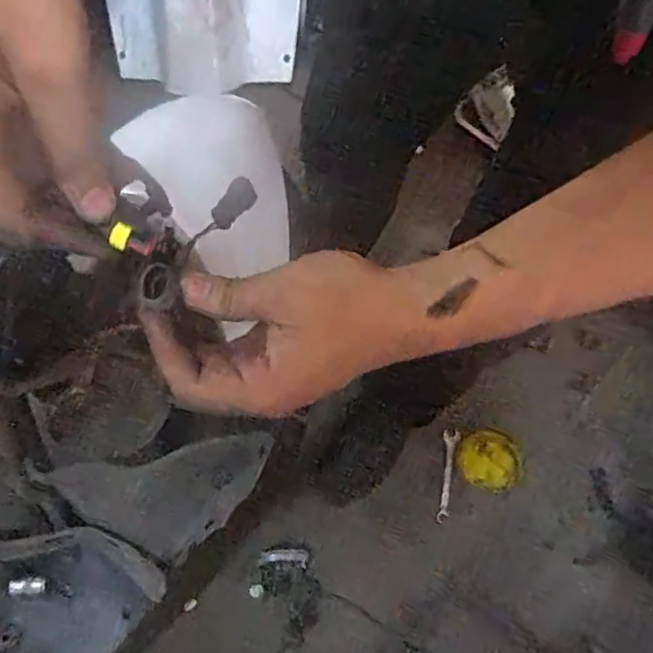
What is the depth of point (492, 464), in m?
1.02
